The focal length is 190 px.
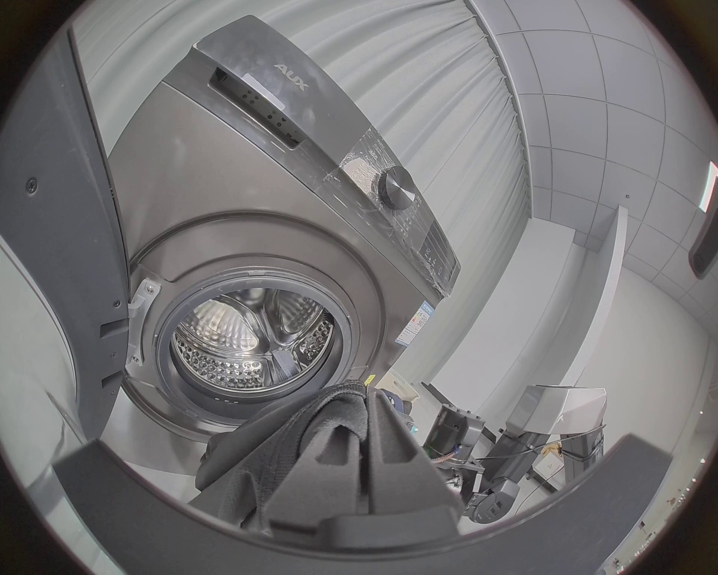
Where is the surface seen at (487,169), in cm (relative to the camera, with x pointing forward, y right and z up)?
(122.6, 103.8, 95.2)

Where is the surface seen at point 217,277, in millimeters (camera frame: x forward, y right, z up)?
(193, -163, 12)

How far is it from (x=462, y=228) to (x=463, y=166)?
1.526 ft

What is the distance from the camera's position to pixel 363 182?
0.22 m

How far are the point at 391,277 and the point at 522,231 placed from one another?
3053 mm

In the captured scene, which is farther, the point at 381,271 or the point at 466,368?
the point at 466,368

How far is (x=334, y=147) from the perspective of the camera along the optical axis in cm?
18.6

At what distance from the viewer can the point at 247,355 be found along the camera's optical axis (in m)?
0.55

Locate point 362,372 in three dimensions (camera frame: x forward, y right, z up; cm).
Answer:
(41.4, 0.8, -19.0)

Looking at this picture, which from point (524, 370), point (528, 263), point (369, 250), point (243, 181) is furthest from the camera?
point (528, 263)

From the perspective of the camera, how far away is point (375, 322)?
364mm

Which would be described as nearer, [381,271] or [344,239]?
[344,239]

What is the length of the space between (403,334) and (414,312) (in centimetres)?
5.6

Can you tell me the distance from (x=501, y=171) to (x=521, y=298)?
161.1cm

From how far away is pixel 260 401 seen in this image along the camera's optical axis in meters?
0.36

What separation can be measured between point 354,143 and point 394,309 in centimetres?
28.3

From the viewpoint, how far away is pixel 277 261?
0.23 meters

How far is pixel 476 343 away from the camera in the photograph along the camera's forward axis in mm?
2215

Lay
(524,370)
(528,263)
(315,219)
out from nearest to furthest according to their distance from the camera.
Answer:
(315,219)
(524,370)
(528,263)

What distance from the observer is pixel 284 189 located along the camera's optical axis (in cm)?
18.8

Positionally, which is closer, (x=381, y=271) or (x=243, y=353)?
(x=381, y=271)

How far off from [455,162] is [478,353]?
2.19 metres

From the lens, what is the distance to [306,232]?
0.23 m
